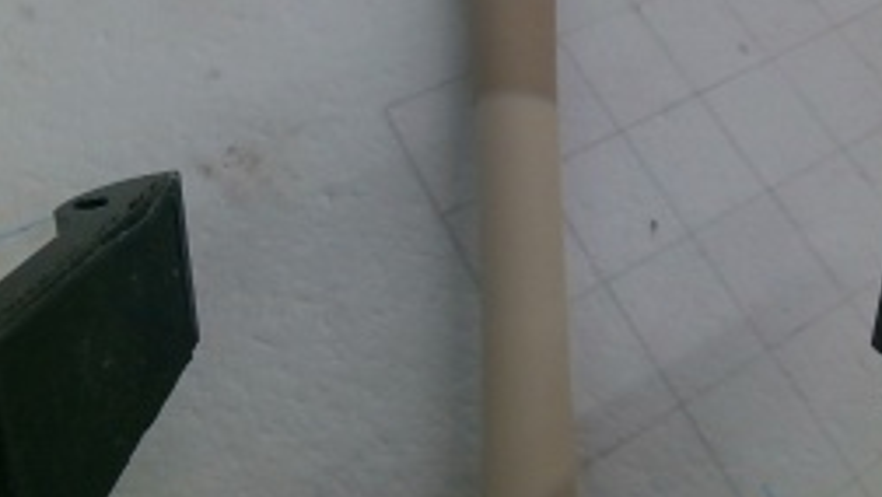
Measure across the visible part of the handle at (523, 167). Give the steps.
Physical size ≈ 1.5 cm
Edges: (477, 169), (558, 166)
Apparent size = √((558 − 477)² + (169 − 166)²) = 81 px
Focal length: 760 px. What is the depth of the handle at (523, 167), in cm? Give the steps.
Distance from the camera = focal length × physical size / apparent size = 760 × 1.5 / 81 = 14.1 cm
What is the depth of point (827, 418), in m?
0.128
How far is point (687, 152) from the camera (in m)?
0.147
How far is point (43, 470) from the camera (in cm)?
6.5
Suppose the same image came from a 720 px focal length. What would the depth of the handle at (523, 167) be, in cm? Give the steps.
Distance from the camera = focal length × physical size / apparent size = 720 × 1.5 / 81 = 13.3 cm
